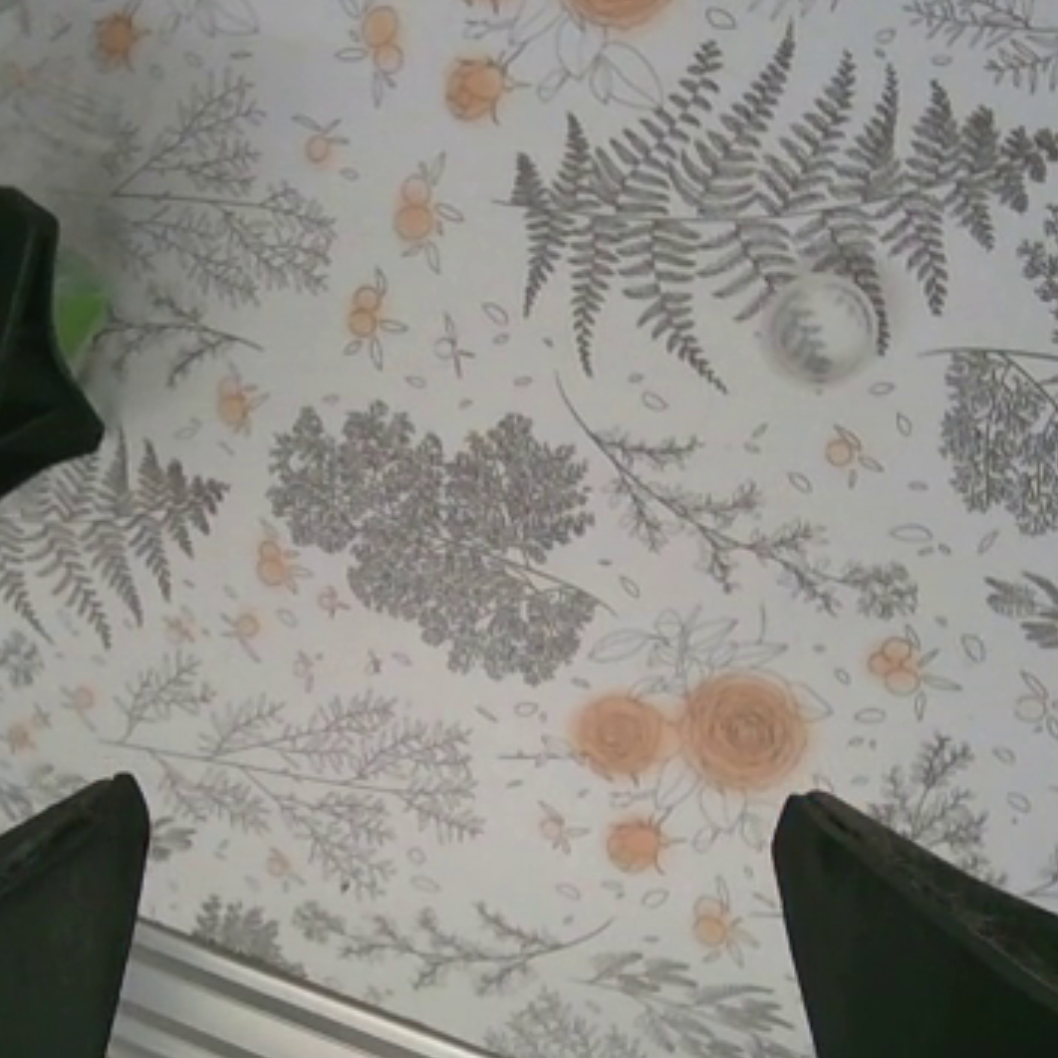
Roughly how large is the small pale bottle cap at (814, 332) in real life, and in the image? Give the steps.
Physical size ≈ 3.1 cm
Edge pixels: (780, 367), (860, 287)
Apparent size = √((860 − 780)² + (367 − 287)²) = 113 px
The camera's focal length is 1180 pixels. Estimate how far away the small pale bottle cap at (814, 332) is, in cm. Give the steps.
Depth = focal length × physical size ÷ apparent size = 1180 × 3.1 ÷ 113 = 32.4 cm
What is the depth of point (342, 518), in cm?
41.9
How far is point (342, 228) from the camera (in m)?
0.395
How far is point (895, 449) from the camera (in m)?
0.344
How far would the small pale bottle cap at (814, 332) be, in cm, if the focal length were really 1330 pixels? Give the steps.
Depth = focal length × physical size ÷ apparent size = 1330 × 3.1 ÷ 113 = 36.5 cm
